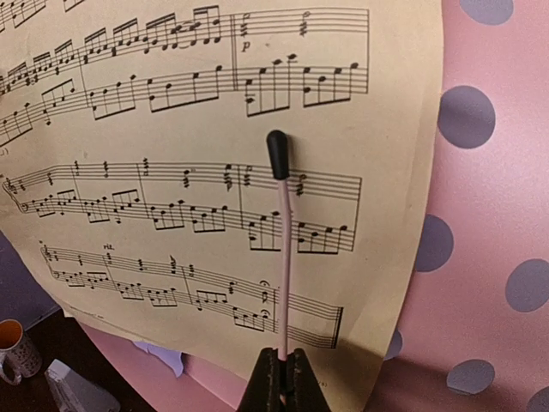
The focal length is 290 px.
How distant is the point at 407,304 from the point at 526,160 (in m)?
0.070

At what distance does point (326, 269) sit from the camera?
0.107 meters

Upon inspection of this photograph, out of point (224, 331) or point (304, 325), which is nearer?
point (304, 325)

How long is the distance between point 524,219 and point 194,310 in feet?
0.491

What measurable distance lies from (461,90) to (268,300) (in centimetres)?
11.1

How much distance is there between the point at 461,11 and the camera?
0.071 meters

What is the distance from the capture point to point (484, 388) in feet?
0.314

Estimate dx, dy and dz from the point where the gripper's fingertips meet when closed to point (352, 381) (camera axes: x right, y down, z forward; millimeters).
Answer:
(33, 29, 24)

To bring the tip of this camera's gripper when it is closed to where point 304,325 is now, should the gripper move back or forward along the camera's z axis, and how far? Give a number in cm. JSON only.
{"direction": "forward", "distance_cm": 2.3}

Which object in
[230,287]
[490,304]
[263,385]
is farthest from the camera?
[230,287]

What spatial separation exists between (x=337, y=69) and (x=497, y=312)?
4.37 inches

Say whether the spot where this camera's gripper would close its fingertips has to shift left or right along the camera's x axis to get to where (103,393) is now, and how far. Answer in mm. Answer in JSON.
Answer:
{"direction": "left", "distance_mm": 328}

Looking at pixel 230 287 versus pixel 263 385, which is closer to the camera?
pixel 263 385

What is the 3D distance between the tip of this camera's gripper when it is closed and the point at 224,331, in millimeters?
53

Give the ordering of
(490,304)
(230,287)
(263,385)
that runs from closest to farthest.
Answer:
(263,385)
(490,304)
(230,287)

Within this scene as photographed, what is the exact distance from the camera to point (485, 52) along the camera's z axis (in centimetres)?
7.2

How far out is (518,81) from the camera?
0.069 metres

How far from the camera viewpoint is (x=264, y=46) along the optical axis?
83 millimetres

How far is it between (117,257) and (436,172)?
0.143 meters

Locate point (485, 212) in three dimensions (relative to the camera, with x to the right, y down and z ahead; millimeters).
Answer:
(73, 3, 85)

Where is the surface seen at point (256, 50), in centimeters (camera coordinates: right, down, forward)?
(-0.7, -4.9, 8.4)

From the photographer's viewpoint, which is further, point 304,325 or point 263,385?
point 304,325

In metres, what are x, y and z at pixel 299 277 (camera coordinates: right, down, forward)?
(0.008, 0.029, 0.111)

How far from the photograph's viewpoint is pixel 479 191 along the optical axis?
0.085m

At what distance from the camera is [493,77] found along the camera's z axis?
73mm

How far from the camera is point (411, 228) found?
0.092m
